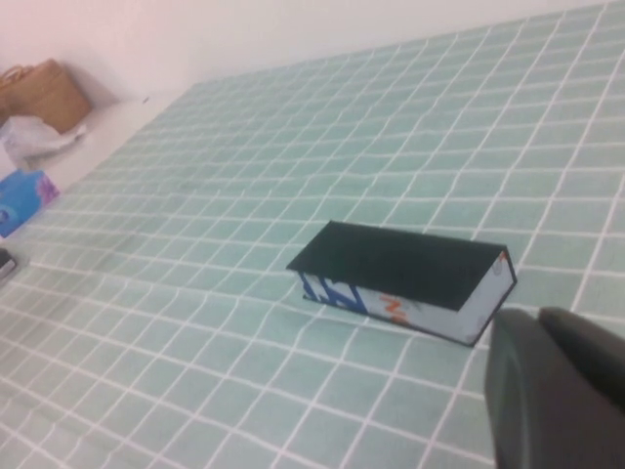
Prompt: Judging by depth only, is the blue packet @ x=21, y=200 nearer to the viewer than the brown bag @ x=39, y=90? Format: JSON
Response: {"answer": true}

